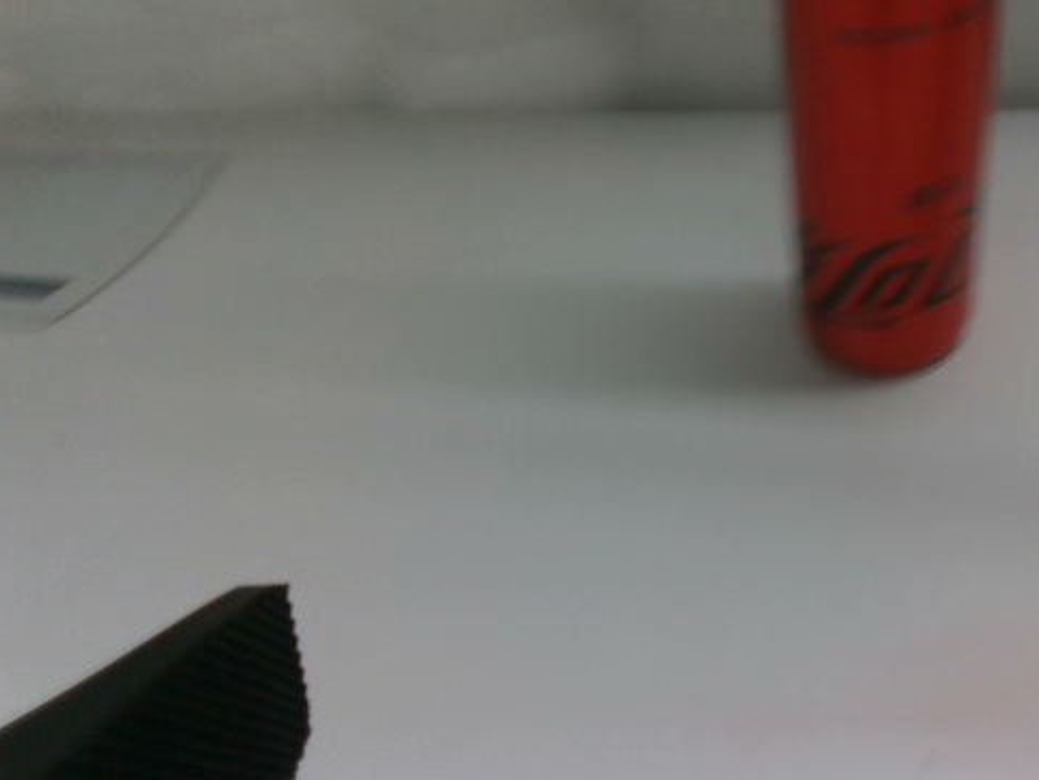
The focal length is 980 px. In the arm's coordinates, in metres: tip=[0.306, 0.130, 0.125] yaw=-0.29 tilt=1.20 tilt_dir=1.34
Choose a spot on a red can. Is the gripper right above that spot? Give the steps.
Red can: pixel (890, 57)
Where the gripper would land: below the picture
Error right in the picture ≈ 0.048 m
Error up in the picture ≈ 0.168 m
Picture right, in the arm's axes = (cos(yaw), sin(yaw)) = (cos(-0.29), sin(-0.29)) = (0.958, -0.286)
Picture up, in the arm's axes = (-sin(yaw), cos(yaw)) = (0.286, 0.958)
Move = error right × picture right + error up × picture up = 0.048 × (0.958, -0.286) + 0.168 × (0.286, 0.958) = (0.094, 0.147) m
Goal = tip + move = (0.306, 0.130) + (0.094, 0.147) = (0.400, 0.277) m
Distance to move = √(0.094² + 0.147²) = 0.174 m
Lined up (within 0.02 m)? 0.174 ≥ 0.02, so no
